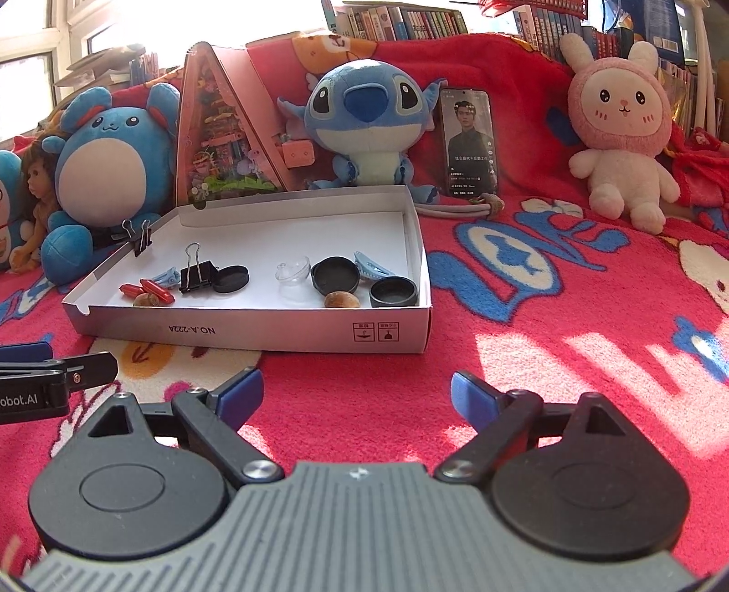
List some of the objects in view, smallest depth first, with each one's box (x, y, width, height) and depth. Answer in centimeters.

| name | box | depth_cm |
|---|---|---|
| black round cap | [370, 276, 48, 32] | 24.6 |
| blue plastic clip | [354, 251, 41, 30] | 26.1 |
| black round cap | [311, 256, 49, 40] | 26.6 |
| blue plastic clip | [152, 267, 29, 22] | 27.5 |
| black round cap | [212, 265, 38, 28] | 28.2 |
| black binder clip | [112, 219, 40, 38] | 32.1 |
| blue plush toy | [278, 60, 167, 144] | 33.5 |
| blue plush toy | [41, 83, 139, 202] | 33.8 |
| white cardboard box | [63, 186, 368, 167] | 36.9 |
| book | [376, 6, 20, 35] | 40.9 |
| book | [360, 10, 17, 31] | 41.4 |
| smartphone | [439, 87, 59, 112] | 42.1 |
| book | [388, 7, 22, 33] | 42.7 |

